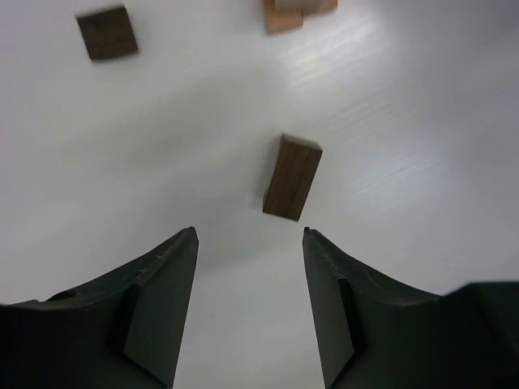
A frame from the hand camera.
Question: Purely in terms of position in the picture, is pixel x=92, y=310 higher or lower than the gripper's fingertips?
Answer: Lower.

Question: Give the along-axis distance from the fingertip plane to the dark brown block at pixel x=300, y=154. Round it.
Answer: 9 centimeters.

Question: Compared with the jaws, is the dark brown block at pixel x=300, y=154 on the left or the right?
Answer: Right.

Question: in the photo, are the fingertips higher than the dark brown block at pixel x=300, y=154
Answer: No.

